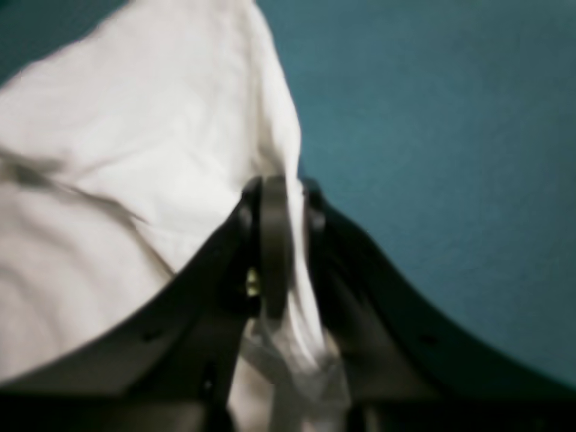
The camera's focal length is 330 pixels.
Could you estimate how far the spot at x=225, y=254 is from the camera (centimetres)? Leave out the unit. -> 8.2
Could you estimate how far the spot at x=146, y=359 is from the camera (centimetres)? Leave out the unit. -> 5.1
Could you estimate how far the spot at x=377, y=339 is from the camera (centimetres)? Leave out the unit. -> 6.3
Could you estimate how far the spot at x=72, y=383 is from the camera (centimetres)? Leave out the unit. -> 4.6
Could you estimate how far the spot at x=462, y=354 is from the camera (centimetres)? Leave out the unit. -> 5.2
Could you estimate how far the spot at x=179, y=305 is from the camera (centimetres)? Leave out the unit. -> 6.5
